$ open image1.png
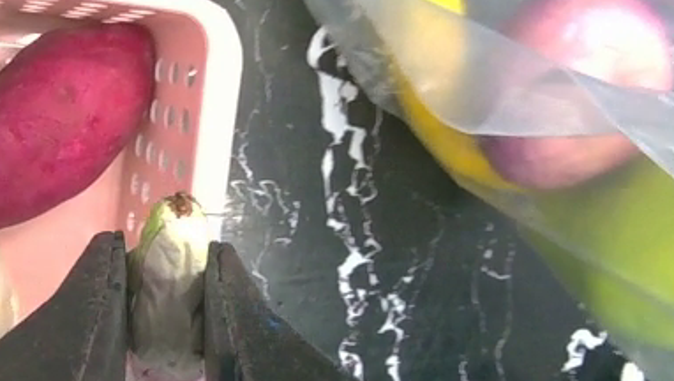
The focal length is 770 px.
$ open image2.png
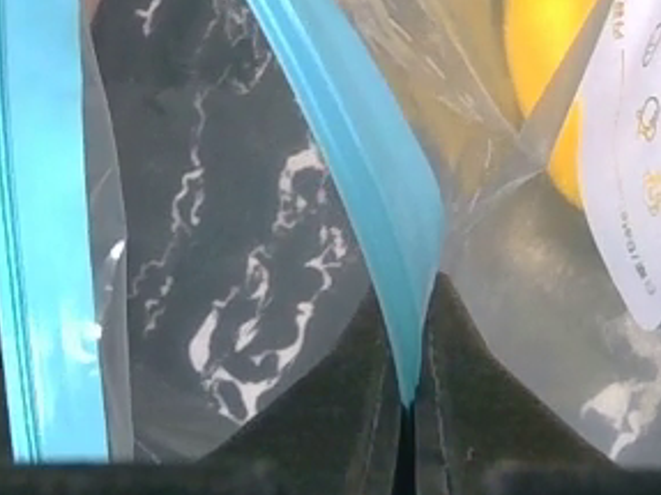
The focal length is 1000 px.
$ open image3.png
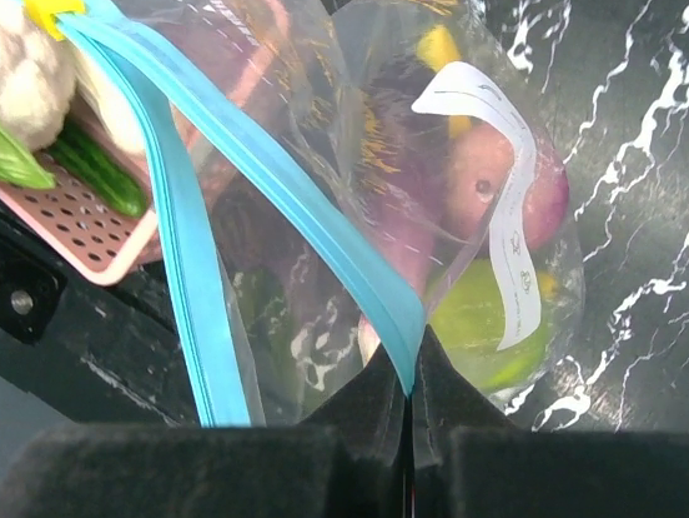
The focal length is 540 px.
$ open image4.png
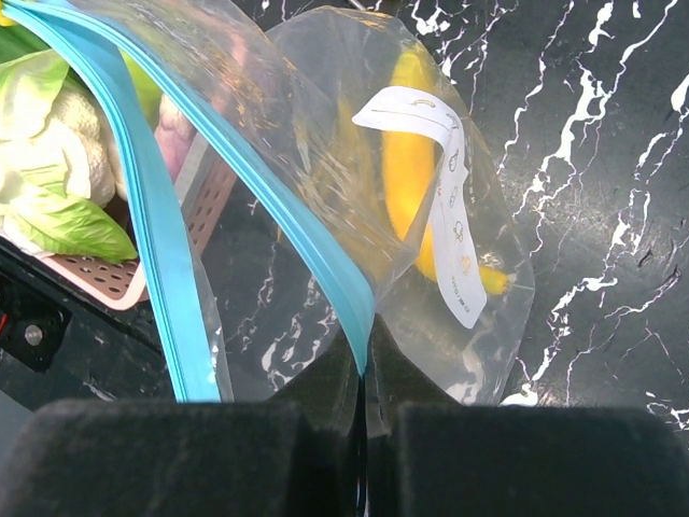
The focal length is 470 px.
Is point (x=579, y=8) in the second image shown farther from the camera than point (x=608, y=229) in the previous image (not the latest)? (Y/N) N.
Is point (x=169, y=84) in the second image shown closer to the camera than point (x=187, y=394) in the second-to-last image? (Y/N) Y.
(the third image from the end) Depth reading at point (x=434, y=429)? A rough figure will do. 0.09 m.
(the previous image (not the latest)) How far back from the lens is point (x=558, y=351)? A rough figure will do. 0.36 m.
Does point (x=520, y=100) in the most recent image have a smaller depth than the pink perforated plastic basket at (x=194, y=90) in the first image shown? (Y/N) N.
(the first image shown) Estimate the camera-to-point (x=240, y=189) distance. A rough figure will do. 0.33 m.
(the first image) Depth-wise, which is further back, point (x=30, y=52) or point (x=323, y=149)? Point (x=323, y=149).
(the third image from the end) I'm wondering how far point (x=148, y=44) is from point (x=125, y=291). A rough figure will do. 0.10 m.
